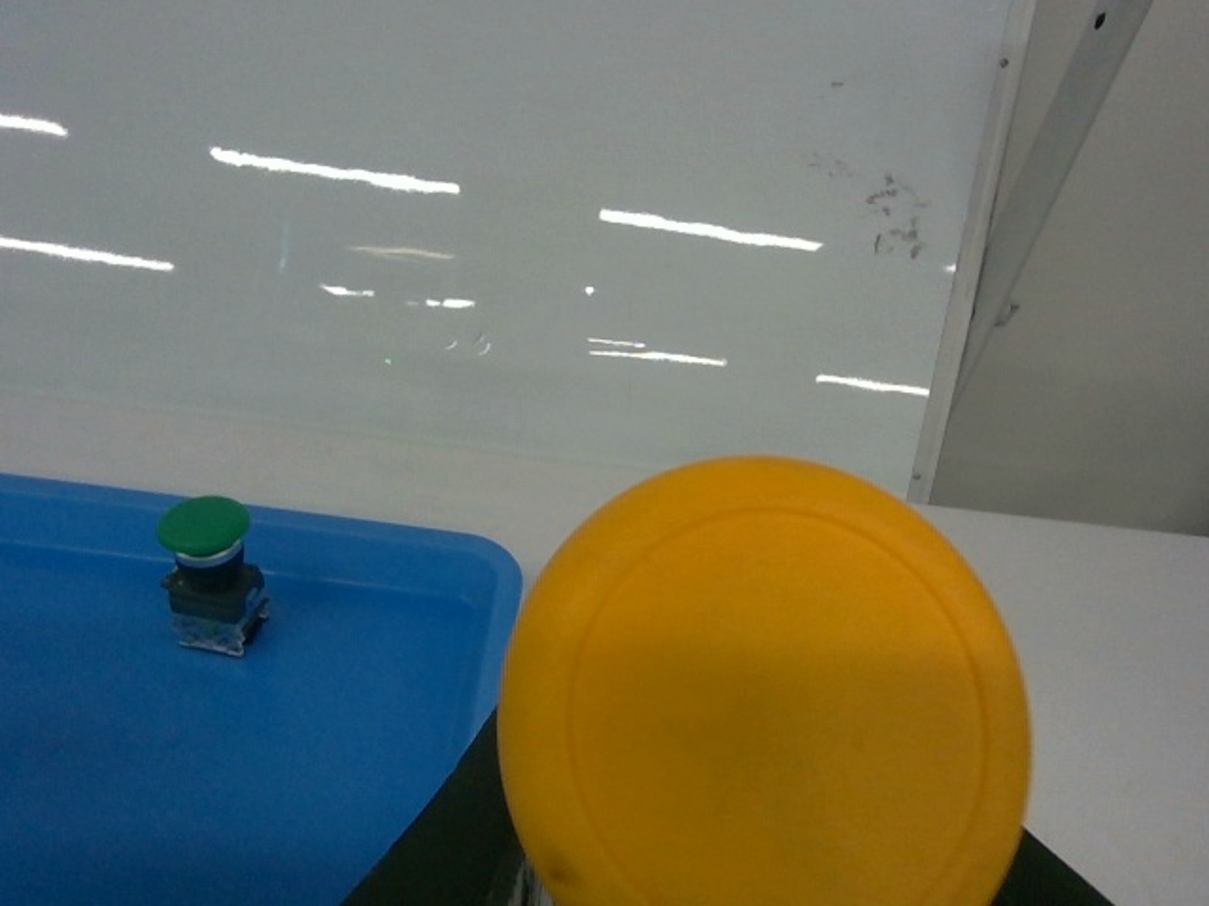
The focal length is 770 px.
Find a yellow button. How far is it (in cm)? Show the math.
Pixel: (762, 699)
Edge pixels: (505, 681), (1021, 681)
Size in pixels = 1021 − 505 = 516 px
True size ≈ 4.5 cm
Depth = focal length × true size ÷ size in pixels = 770 × 4.5 ÷ 516 = 6.7 cm
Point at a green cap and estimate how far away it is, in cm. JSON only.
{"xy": [199, 527], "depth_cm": 34.1}
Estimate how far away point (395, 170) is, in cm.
53.1
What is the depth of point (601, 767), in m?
0.063
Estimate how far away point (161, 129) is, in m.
0.512
